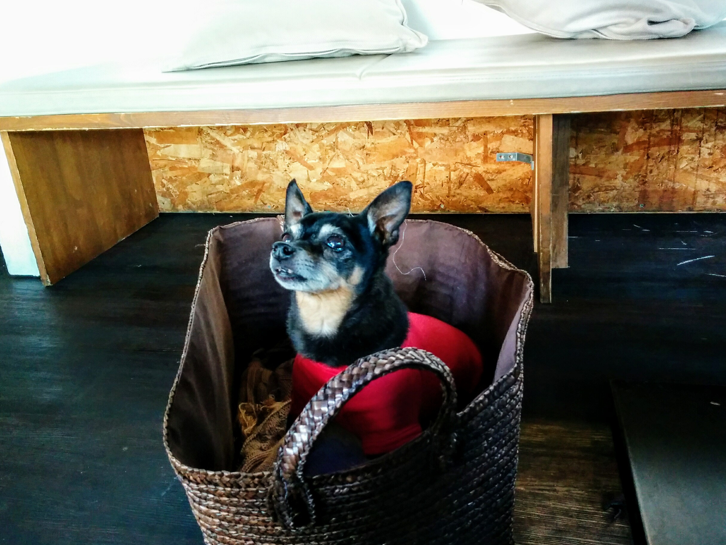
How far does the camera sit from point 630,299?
5.38ft

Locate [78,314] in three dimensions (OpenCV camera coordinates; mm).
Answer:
(-874, 130, 1762)

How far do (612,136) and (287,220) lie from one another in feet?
5.18

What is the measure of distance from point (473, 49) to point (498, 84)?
417 mm

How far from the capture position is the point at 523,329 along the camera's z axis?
32.5 inches

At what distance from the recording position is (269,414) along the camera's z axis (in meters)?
1.21

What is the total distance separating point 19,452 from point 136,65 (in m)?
1.36

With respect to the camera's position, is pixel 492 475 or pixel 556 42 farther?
pixel 556 42

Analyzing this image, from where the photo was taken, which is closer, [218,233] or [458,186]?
[218,233]

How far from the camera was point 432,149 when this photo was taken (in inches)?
90.9

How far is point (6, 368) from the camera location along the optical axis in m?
1.50

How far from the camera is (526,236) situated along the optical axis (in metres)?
2.10

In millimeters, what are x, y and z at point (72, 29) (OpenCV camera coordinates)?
(-1113, -927, 2192)

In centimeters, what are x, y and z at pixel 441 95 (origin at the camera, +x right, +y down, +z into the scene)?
(19, -44, 142)

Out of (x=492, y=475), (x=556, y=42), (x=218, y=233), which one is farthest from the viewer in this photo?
(x=556, y=42)

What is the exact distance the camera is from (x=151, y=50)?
7.44 feet

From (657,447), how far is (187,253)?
1703mm

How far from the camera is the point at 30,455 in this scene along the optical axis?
1191 millimetres

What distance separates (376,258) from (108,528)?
0.67 metres

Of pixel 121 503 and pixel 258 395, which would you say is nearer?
pixel 121 503

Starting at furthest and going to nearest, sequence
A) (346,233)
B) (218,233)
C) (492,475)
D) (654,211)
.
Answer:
1. (654,211)
2. (218,233)
3. (346,233)
4. (492,475)

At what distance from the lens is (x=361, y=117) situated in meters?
1.50

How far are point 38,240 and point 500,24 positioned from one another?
1.76 meters
